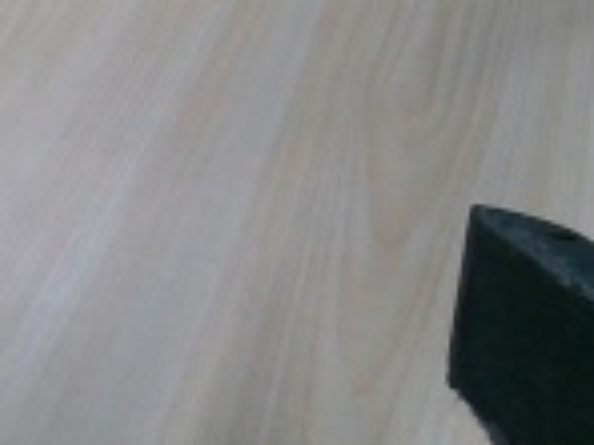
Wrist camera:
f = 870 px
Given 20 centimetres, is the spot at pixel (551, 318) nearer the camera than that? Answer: Yes
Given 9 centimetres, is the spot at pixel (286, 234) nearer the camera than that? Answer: No
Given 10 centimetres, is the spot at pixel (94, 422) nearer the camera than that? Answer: No
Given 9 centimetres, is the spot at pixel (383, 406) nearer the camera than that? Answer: No
